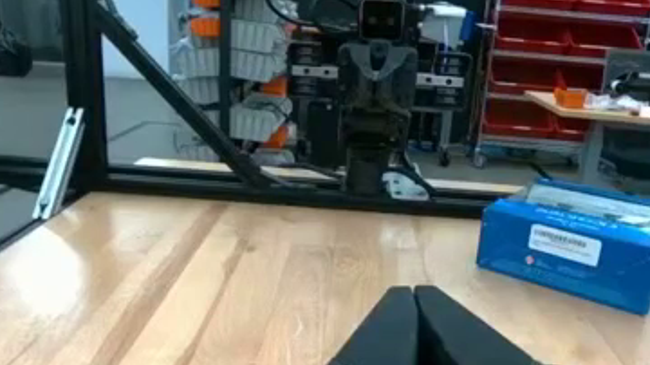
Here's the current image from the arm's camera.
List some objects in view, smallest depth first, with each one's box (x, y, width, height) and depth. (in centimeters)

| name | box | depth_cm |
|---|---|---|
| red plastic bin | [495, 18, 76, 36] | 369.1 |
| red plastic bin | [571, 23, 72, 35] | 370.0 |
| red plastic bin | [556, 65, 47, 27] | 374.1 |
| red plastic bin | [482, 101, 72, 36] | 384.9 |

